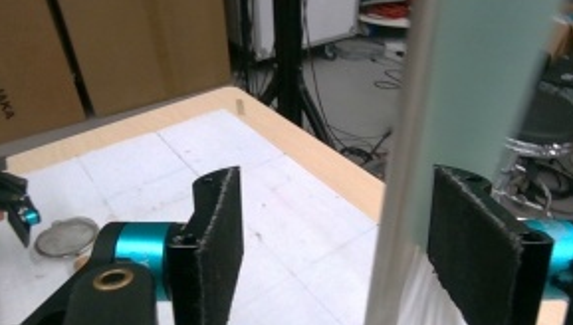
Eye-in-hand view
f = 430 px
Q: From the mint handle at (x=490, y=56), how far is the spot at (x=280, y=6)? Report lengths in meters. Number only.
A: 1.496
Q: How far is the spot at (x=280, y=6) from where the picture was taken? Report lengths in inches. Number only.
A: 61.2
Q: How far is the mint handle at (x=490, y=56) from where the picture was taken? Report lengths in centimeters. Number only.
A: 15.1
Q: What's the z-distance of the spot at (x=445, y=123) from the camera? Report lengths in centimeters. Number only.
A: 16.8
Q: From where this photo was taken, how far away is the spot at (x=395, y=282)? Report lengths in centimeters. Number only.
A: 22.2
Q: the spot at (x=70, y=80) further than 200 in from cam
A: no
